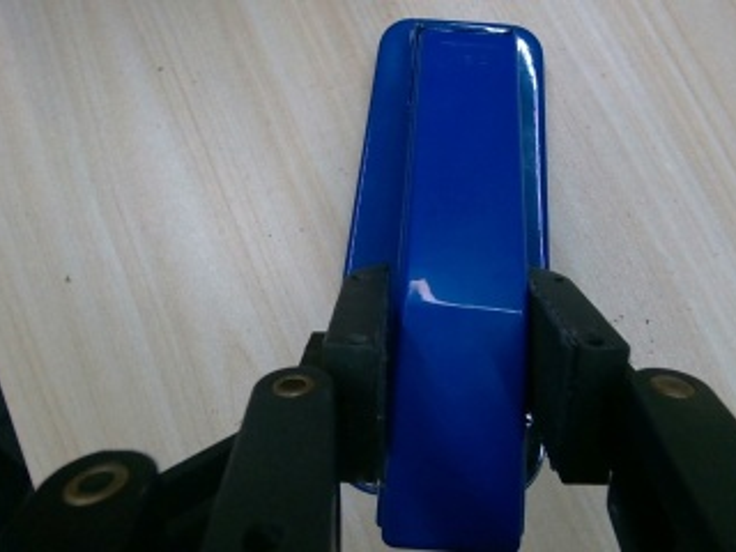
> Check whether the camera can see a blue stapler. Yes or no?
Yes
